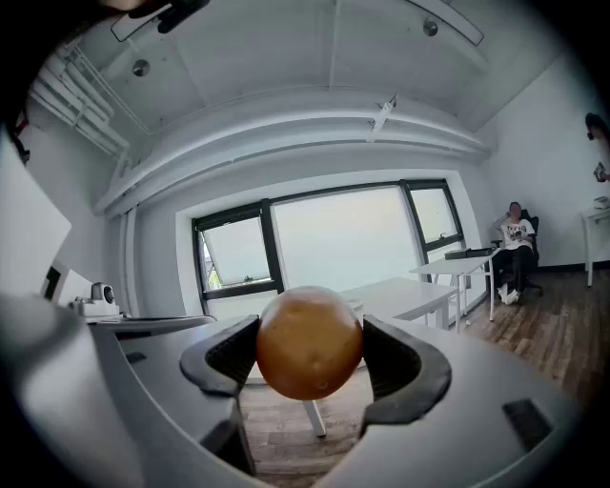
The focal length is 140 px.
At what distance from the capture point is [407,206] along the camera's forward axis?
152.0 centimetres

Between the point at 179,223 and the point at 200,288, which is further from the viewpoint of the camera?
the point at 200,288

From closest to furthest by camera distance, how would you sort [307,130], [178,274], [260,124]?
[260,124] → [307,130] → [178,274]

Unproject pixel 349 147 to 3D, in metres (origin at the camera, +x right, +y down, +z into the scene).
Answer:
(0.415, -0.929, 1.213)

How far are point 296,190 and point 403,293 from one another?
127.8 cm

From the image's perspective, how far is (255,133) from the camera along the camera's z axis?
90.6 cm

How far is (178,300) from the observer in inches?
41.62

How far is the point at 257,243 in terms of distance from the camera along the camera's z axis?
1.588 metres

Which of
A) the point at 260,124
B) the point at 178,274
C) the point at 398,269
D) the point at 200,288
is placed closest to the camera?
the point at 260,124

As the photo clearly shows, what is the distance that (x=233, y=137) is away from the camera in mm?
886

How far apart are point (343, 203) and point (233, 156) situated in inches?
46.40

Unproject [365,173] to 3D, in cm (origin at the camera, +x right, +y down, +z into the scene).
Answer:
(59.0, -69.2, 129.9)

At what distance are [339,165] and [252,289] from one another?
1.473m

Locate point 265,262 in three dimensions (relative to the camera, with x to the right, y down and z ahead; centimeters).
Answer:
(-46.9, 22.1, 161.1)

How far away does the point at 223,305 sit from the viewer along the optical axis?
138.4 cm

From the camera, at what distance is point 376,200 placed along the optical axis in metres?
1.574

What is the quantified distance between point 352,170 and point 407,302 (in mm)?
1178

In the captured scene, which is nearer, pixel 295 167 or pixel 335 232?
pixel 295 167

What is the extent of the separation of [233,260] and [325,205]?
1.259 m

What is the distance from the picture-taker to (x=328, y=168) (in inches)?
48.66

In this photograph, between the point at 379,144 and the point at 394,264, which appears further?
the point at 394,264

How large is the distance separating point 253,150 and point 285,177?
0.362 m

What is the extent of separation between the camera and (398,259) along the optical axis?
148.9cm
